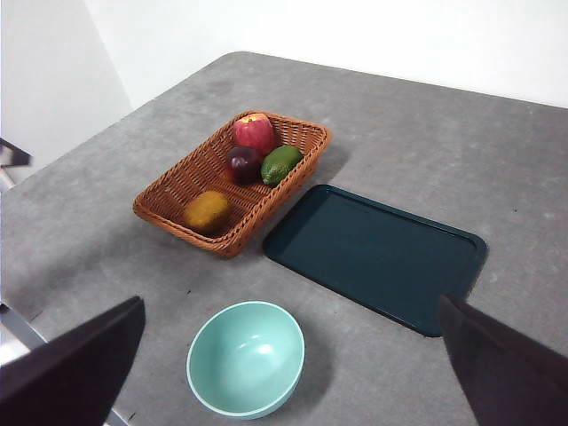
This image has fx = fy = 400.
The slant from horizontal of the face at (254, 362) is 4 deg.
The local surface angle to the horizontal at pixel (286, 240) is 0 deg.
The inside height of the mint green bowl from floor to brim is 5.1 cm.
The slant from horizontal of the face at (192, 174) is 70 deg.
